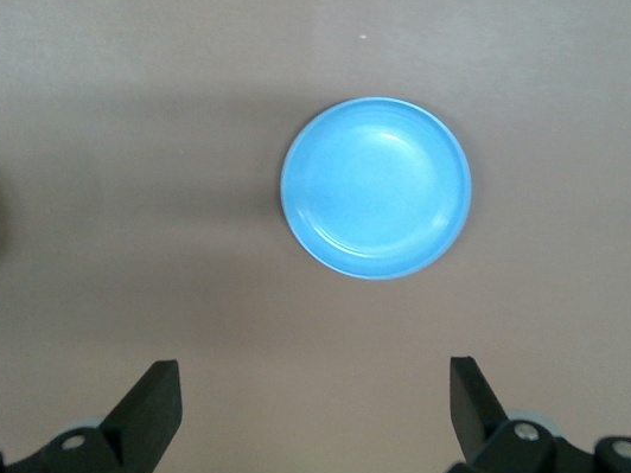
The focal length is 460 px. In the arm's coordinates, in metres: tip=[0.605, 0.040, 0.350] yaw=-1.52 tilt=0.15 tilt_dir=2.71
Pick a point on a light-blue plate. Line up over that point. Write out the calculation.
Light-blue plate: pixel (375, 185)
Spot straight below the gripper: (354, 175)
Error right in the image ≈ 0.022 m
Error up in the image ≈ -0.010 m
Image right, in the arm's axes = (cos(yaw), sin(yaw)) = (cos(-1.52), sin(-1.52)) = (0.051, -0.999)
Image up, in the arm's axes = (-sin(yaw), cos(yaw)) = (0.999, 0.051)
Move = error right × image right + error up × image up = 0.022 × (0.051, -0.999) + (-0.010) × (0.999, 0.051) = (-0.009, -0.022) m
Target = tip + move = (0.605, 0.040) + (-0.009, -0.022) = (0.596, 0.018) m
Length of the move = √((-0.009)² + (-0.022)²) = 0.024 m
Lined up before the move (within 0.02 m)? 0.024 ≥ 0.02, so no
